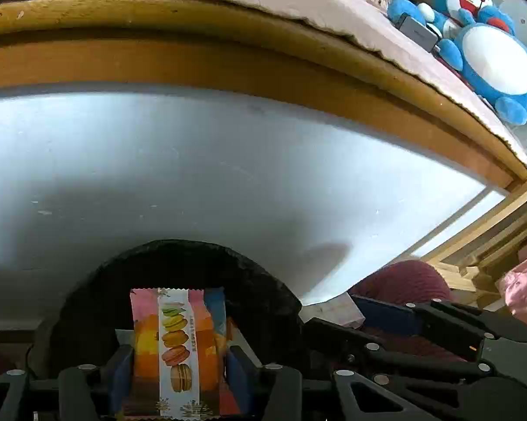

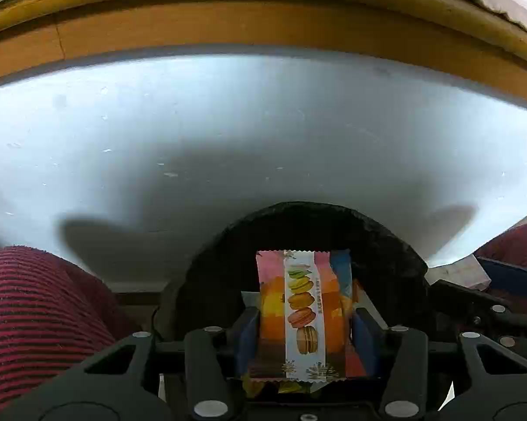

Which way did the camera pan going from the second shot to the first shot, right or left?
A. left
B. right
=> B
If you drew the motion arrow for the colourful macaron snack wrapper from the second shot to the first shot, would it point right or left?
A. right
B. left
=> B
